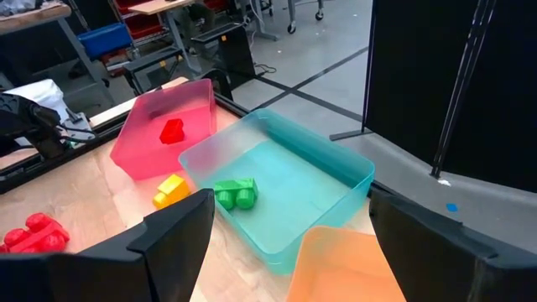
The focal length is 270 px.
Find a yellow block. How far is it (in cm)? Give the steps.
Position in the image: (174, 190)
Endpoints: (153, 199), (185, 183)
Span in pixels = √((185 − 153)² + (199 − 183)²) = 36 px
Actual span ≈ 5.6 cm
Distance = focal length × actual span / span in pixels = 270 × 5.6 / 36 = 42.0 cm
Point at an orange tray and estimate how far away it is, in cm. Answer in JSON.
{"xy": [341, 272], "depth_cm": 32.0}
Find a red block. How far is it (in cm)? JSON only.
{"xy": [45, 237], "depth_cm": 40.8}
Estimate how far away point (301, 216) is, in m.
0.39
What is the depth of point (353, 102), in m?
2.11
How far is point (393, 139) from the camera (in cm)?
163.9
